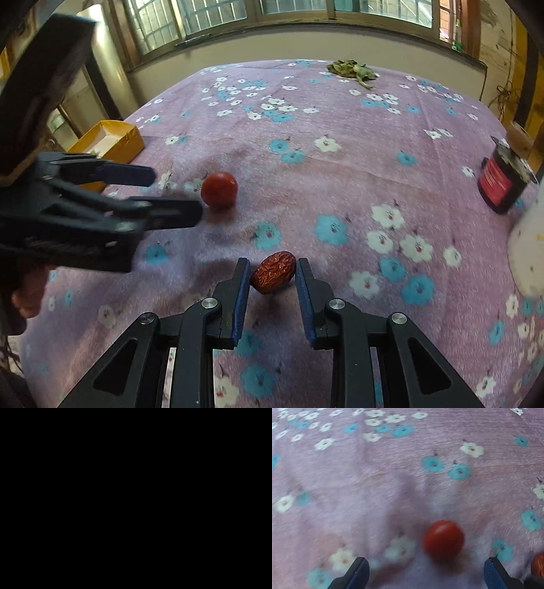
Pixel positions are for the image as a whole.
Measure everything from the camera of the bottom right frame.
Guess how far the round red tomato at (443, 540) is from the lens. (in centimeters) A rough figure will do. 13 cm.
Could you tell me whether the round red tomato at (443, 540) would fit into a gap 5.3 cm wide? Yes.
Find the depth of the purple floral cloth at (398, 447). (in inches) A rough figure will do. 8 in.
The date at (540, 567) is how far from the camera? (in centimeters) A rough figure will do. 12 cm.
